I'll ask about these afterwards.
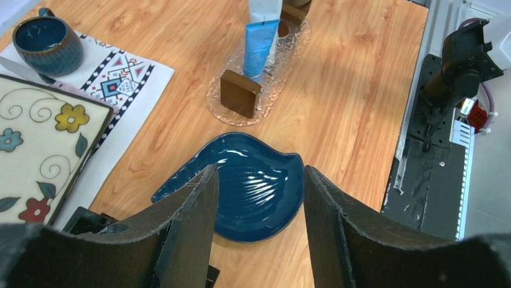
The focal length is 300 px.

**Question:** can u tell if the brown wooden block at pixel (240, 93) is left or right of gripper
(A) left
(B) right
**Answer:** A

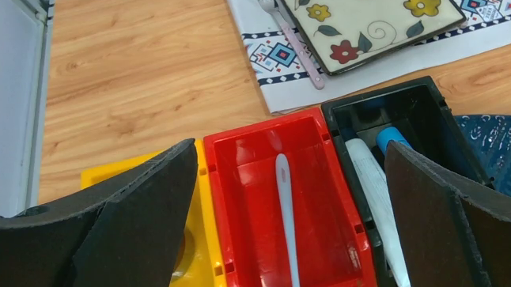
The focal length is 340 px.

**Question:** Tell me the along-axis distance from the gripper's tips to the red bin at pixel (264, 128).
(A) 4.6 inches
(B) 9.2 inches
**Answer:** A

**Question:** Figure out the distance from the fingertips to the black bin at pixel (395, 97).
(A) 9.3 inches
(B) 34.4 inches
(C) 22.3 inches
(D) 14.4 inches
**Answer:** A

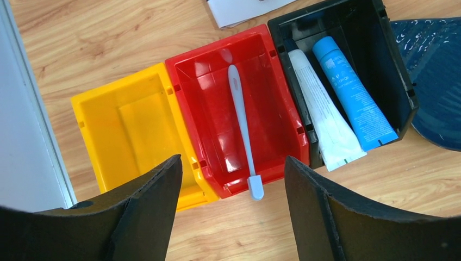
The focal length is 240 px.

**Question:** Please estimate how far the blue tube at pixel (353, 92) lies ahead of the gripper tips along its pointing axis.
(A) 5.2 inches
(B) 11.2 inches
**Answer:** A

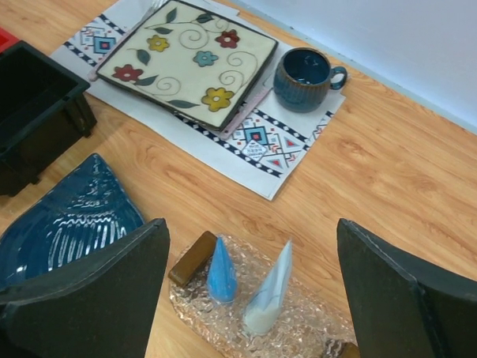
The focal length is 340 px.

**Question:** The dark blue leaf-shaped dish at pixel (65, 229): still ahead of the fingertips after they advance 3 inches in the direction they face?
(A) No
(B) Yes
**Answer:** B

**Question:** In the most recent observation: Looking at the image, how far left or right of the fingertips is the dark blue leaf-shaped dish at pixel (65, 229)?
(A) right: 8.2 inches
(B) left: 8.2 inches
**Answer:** B

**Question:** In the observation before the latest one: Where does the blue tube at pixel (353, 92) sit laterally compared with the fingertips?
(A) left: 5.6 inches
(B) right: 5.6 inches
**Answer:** B

